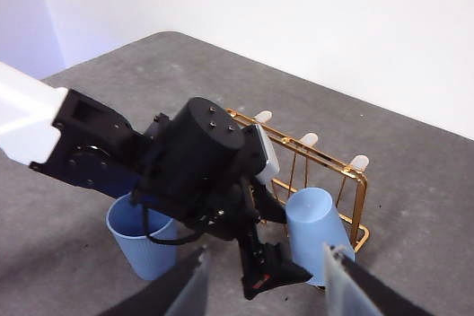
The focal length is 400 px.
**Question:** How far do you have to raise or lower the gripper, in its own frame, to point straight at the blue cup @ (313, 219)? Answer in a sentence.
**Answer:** The up/down move of the end effector in its own frame that lines it up with the blue cup @ (313, 219) is 10.0 centimeters down.

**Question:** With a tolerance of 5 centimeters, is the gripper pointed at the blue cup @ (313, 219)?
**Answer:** nope

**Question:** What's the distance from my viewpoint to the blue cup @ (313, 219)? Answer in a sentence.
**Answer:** The distance between the lens and the blue cup @ (313, 219) is 37.7 centimeters.

